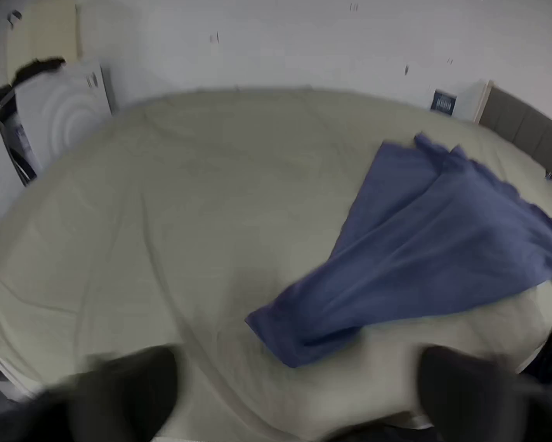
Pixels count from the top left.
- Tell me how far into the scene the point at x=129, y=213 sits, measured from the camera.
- About 10.4 in.
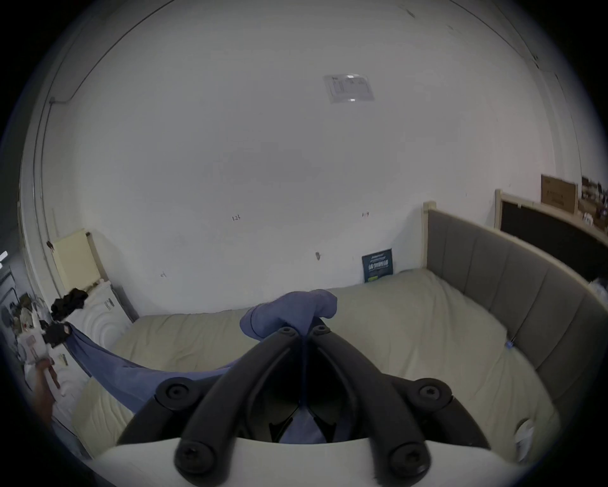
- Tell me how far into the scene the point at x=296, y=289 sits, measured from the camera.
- About 37.8 in.
